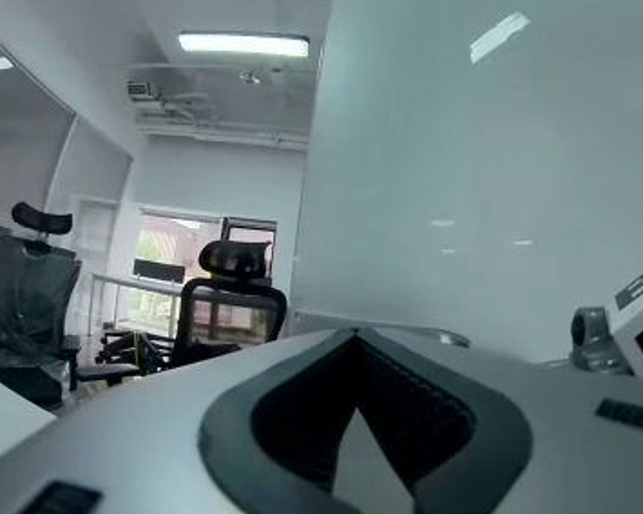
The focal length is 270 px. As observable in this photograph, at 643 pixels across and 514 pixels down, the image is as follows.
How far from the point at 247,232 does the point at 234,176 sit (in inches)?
33.94

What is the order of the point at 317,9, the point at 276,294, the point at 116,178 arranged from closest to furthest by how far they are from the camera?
the point at 276,294, the point at 317,9, the point at 116,178

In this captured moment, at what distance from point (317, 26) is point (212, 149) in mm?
2407

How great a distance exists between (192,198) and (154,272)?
3.934 ft

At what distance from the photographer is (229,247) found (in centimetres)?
116.7

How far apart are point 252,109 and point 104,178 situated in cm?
239.1

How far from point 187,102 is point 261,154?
1.364m

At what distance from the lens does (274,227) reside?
3929mm

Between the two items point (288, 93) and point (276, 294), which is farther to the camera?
point (288, 93)

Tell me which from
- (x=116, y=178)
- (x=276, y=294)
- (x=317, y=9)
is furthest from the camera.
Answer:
(x=116, y=178)

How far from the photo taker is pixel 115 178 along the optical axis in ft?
10.933

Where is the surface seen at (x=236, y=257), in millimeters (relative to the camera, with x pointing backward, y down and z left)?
(-1149, 10, 356)

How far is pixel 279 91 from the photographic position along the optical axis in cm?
361.3

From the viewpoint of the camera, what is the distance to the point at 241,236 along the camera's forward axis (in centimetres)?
399.6

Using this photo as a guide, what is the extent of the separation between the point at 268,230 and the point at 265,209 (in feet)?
1.042

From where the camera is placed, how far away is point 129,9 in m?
2.196

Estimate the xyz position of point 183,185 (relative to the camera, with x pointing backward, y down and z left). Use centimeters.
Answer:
(-390.7, -101.6, 211.5)

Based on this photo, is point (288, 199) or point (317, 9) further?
point (288, 199)

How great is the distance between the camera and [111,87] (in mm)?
2708

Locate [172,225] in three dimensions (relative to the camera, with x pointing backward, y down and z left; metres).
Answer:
(-4.023, -0.419, 2.292)

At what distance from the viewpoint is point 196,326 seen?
1.172 metres

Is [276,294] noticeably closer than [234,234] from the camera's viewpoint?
Yes

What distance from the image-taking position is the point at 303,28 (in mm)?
2422
